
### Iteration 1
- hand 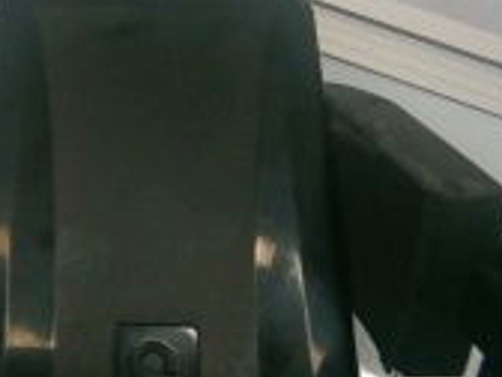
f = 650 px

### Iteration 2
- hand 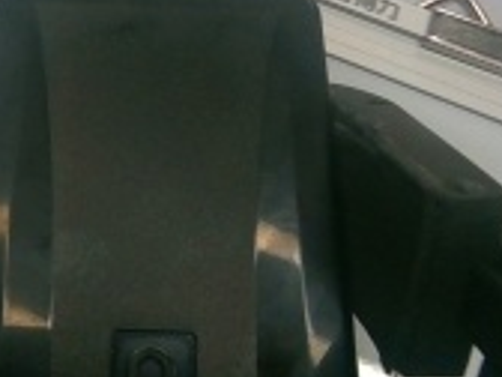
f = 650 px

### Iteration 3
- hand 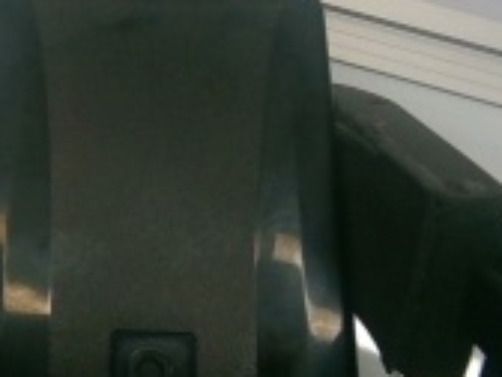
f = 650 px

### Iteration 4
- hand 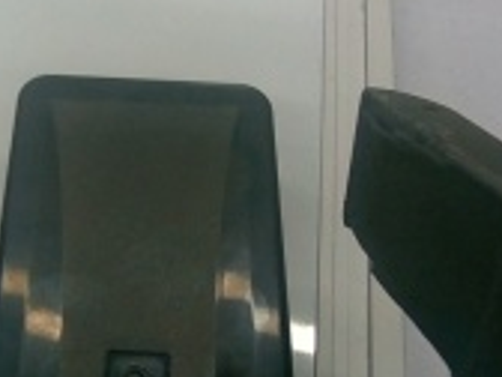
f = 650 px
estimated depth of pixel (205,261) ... 4.4 inches
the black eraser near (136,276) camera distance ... 4.3 inches
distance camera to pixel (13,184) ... 4.3 inches
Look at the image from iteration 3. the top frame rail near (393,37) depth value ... 5.3 inches
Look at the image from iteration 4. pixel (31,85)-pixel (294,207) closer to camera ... pixel (31,85)
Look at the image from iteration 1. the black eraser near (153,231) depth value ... 3.0 inches
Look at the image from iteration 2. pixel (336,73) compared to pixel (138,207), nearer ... pixel (138,207)
